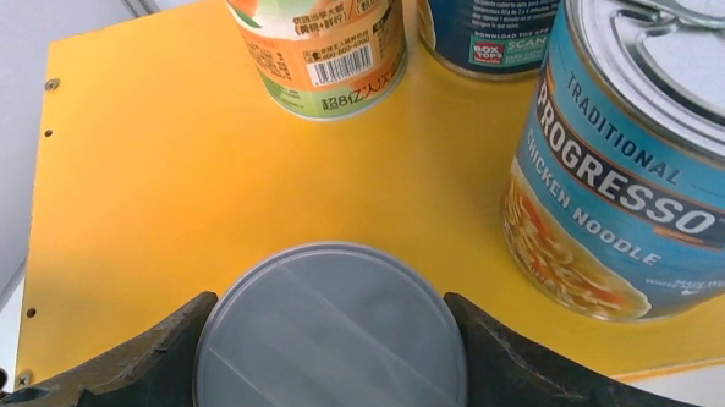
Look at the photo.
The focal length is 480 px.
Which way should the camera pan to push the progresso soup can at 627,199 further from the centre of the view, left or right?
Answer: left
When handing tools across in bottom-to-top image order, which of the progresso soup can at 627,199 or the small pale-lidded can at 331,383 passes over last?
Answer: the progresso soup can
